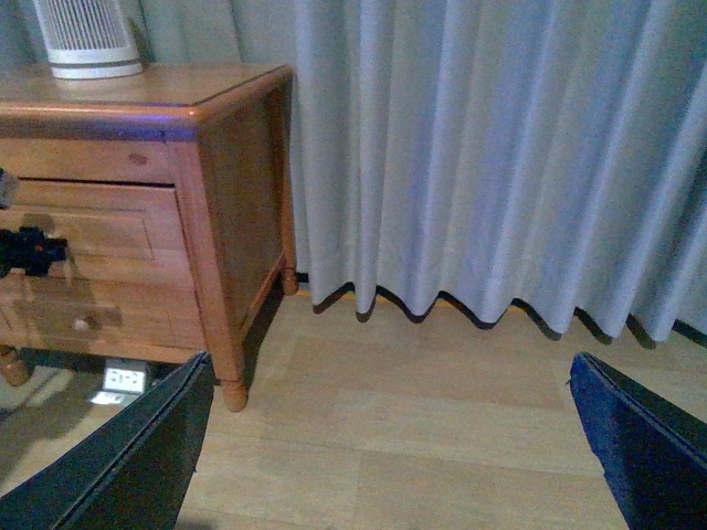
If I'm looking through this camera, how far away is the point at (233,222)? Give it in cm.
About 61.5 centimeters
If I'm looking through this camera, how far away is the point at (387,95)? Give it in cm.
About 75.0 centimeters
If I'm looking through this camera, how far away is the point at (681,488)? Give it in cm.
About 7.2 centimeters
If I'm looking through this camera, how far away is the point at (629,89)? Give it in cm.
About 65.4 centimeters
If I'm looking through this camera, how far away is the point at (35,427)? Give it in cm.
About 74.0 centimeters
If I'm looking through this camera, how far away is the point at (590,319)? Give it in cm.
About 100.1 centimeters
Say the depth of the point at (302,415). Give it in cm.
About 76.2 centimeters
